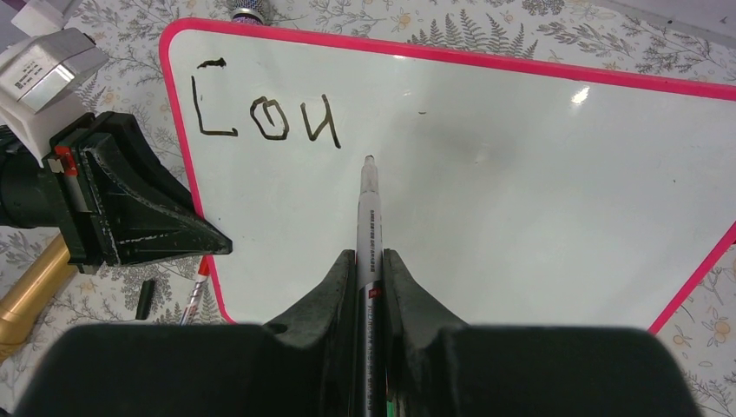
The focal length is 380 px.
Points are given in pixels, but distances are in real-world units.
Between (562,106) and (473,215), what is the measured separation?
0.267ft

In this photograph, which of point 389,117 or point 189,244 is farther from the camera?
point 189,244

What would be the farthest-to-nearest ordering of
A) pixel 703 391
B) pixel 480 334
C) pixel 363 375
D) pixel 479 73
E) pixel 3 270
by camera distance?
pixel 3 270 → pixel 703 391 → pixel 479 73 → pixel 363 375 → pixel 480 334

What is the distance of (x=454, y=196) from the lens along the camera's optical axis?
0.776 ft

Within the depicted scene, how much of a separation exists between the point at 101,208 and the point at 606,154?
31.3 cm

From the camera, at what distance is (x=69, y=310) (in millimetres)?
412

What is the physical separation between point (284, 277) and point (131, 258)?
11.5 cm

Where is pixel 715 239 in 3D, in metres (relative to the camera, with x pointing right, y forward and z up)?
(0.201, 0.216, -0.015)

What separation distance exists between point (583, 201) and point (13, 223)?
0.371 metres

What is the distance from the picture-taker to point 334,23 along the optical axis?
0.463 metres

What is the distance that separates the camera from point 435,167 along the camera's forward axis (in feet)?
0.748

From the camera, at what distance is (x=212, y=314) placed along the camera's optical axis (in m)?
0.398

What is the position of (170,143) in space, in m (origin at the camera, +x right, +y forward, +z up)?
(-0.242, 0.449, 0.083)

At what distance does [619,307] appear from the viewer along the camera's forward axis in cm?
25.8

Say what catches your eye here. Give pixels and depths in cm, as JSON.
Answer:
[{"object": "white-barrelled marker", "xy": [371, 217], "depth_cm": 13.6}, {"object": "lettering", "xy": [269, 117], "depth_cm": 23.4}, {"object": "whiteboard", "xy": [521, 200], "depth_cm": 22.9}]

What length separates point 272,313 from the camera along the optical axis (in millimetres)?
339

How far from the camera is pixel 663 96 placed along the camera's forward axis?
182mm

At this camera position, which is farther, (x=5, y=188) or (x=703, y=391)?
(x=703, y=391)
